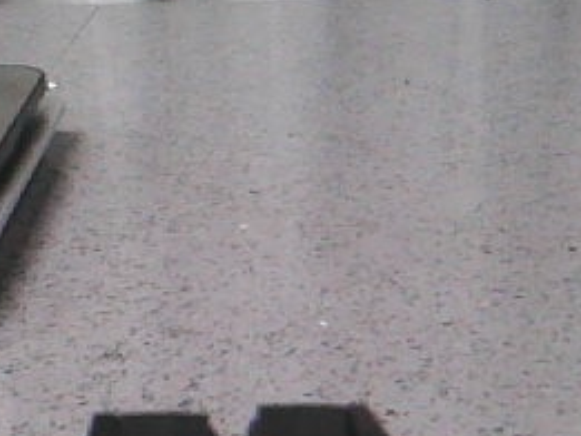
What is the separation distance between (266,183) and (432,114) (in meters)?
0.118

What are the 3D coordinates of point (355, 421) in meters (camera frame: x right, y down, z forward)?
(0.006, 0.020, 0.107)

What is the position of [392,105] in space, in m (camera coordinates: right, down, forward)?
(0.051, -0.056, 0.550)

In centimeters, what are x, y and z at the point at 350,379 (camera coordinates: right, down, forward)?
(1.7, 4.7, 32.3)

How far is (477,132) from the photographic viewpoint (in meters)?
0.515

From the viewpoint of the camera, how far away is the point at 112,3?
78.6cm

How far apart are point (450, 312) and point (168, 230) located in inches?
4.56

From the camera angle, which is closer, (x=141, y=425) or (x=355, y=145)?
(x=141, y=425)

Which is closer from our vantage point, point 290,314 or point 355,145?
point 290,314

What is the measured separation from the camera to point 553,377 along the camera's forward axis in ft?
1.066

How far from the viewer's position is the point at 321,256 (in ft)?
1.298

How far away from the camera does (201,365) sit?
328mm

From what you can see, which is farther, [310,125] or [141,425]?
[310,125]

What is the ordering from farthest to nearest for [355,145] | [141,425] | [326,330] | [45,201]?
[355,145]
[45,201]
[326,330]
[141,425]

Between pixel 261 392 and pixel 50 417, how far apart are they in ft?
0.198

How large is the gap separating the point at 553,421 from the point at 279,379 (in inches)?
3.00

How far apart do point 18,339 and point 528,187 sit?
0.719 ft

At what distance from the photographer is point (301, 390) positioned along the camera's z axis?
0.317m

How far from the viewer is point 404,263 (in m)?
0.390

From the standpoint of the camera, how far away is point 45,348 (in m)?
0.337

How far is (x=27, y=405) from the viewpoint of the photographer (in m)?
0.308

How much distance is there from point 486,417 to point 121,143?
25.5 cm

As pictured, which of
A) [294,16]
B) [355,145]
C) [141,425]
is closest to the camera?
[141,425]
